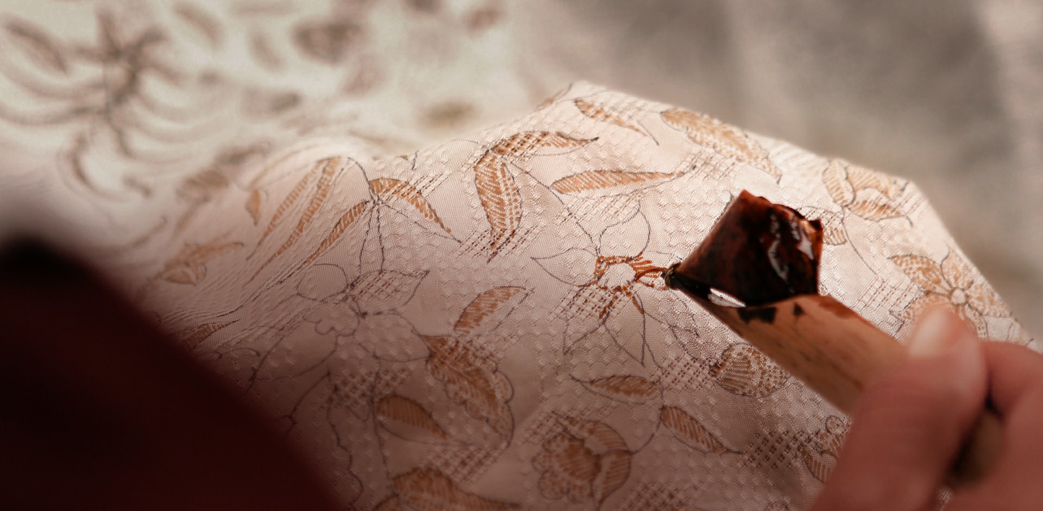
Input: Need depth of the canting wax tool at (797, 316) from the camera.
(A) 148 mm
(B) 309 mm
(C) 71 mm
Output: (A) 148 mm
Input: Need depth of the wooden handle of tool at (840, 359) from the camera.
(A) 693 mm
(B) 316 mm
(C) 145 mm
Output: (C) 145 mm
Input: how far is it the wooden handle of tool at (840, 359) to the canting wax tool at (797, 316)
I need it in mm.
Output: 11 mm
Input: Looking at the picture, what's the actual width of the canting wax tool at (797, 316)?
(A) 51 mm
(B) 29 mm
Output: (B) 29 mm
